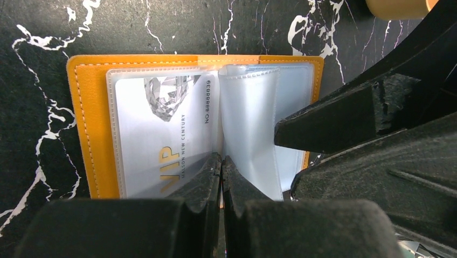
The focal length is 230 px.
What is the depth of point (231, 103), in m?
0.14
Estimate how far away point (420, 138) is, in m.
0.08
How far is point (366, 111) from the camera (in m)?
0.12
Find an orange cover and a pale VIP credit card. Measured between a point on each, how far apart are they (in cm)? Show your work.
Orange cover: at (88, 67), depth ~ 9.8 cm
Pale VIP credit card: at (167, 117), depth ~ 11.9 cm
Gap across the image ~ 3.5 cm
Depth gap = 11.9 - 9.8 = 2.1 cm
Distance = sqrt(gap across the image**2 + depth gap**2) = sqrt(3.5**2 + 2.1**2) = 4.1 cm
